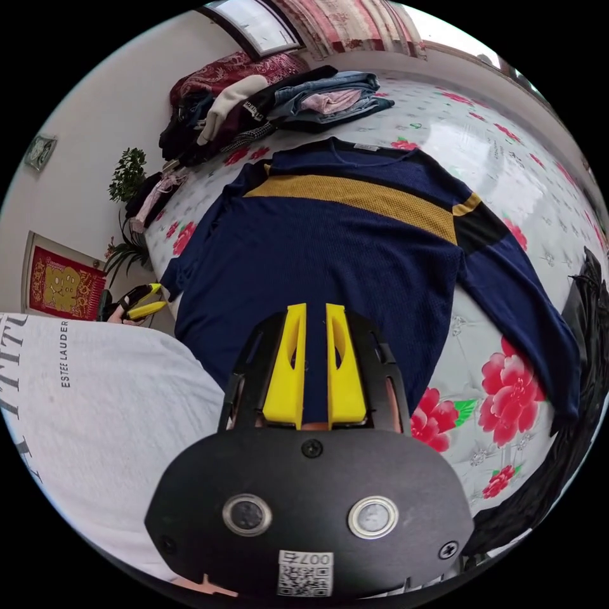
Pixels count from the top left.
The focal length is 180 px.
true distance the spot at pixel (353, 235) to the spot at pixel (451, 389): 28 cm
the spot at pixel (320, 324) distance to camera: 26 cm
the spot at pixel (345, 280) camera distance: 26 cm
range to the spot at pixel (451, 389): 18 cm
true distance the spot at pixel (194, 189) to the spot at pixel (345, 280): 80 cm
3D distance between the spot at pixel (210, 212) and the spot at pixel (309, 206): 32 cm
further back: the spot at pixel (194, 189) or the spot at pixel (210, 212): the spot at pixel (194, 189)
